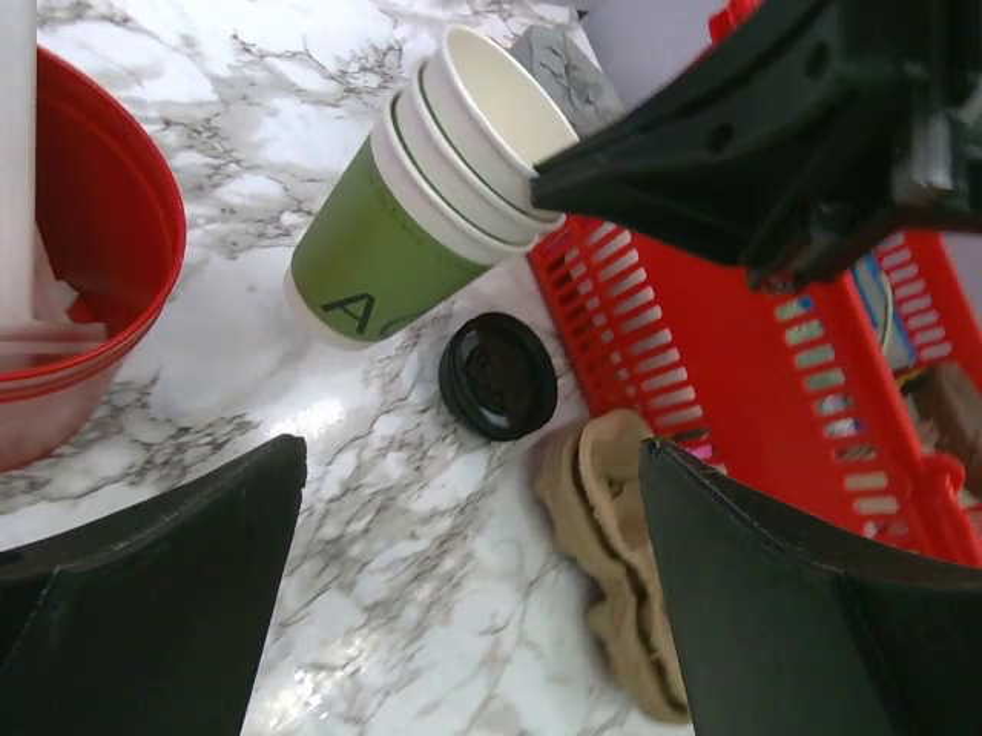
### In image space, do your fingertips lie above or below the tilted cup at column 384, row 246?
Below

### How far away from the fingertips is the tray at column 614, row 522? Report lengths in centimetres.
26.2 centimetres

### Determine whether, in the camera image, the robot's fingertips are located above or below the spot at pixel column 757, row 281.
Below

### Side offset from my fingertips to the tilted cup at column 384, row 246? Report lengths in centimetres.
Left 4.1 centimetres

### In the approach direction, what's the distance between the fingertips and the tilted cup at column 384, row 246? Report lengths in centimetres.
12.4 centimetres

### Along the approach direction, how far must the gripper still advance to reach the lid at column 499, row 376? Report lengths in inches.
7.8 inches

